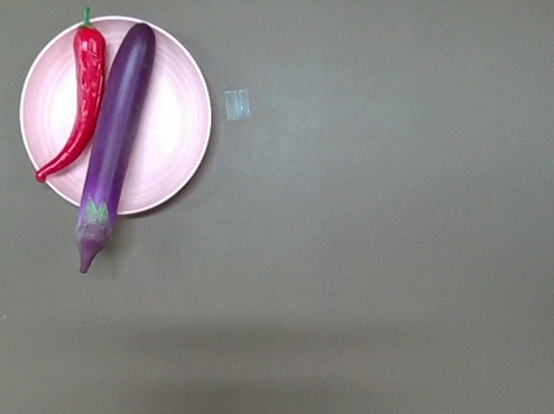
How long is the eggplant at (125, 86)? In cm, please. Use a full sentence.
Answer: The span of the eggplant at (125, 86) along its longest direction is 25.2 centimeters.
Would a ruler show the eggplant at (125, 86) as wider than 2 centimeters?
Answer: yes
